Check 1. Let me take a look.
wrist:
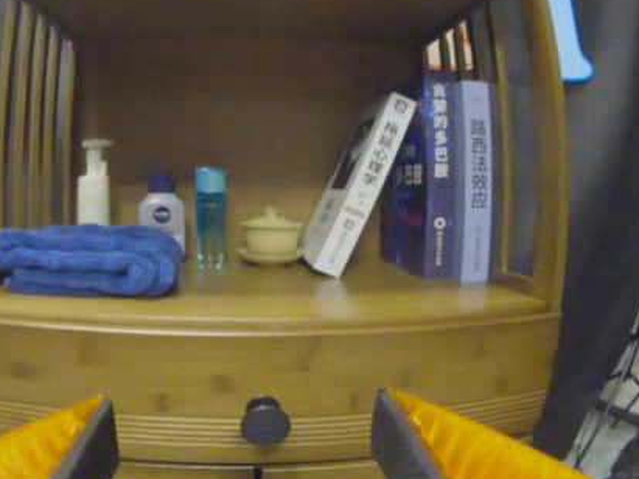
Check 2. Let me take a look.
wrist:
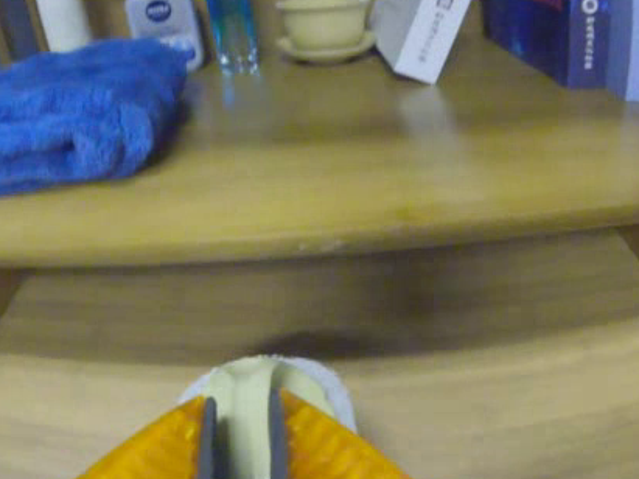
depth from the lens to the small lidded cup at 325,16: 372 mm.
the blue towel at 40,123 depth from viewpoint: 224 mm.
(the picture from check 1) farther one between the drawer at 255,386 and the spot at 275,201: The spot at 275,201.
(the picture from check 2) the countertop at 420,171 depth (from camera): 248 mm.
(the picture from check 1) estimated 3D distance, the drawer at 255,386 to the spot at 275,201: 407 mm.
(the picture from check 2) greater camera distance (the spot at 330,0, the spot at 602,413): The spot at 330,0.
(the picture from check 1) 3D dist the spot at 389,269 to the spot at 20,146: 473 mm.
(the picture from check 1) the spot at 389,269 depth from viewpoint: 642 mm.
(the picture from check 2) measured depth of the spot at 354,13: 379 mm.
